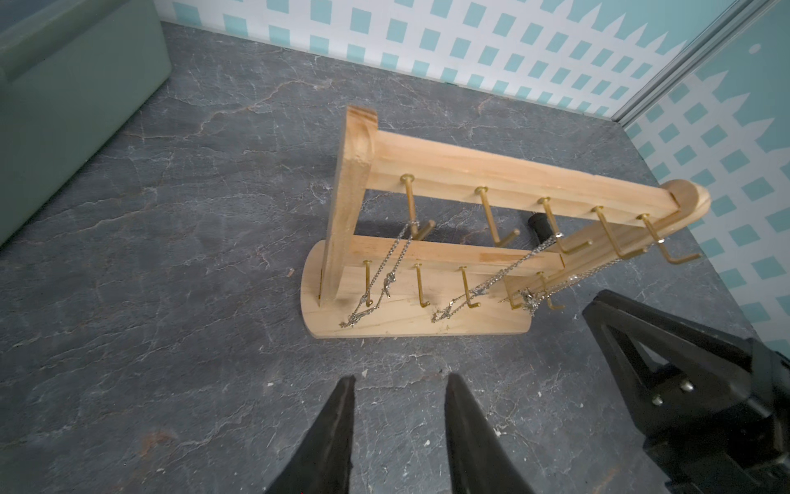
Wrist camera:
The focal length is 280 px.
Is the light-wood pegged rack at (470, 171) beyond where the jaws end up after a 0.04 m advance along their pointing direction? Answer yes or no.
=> yes
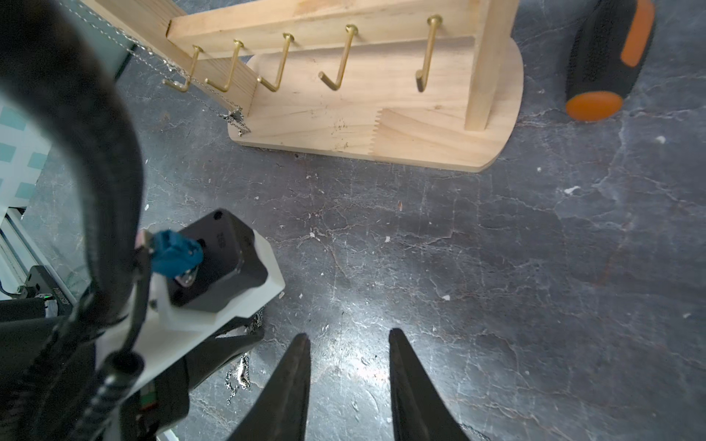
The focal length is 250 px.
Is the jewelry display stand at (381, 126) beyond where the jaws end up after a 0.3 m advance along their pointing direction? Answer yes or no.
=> no
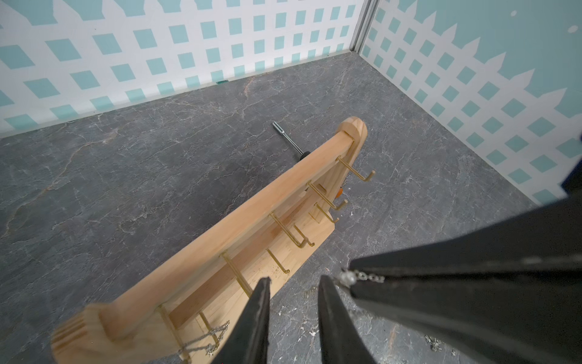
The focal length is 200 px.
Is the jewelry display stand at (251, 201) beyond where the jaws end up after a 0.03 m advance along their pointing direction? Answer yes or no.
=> yes
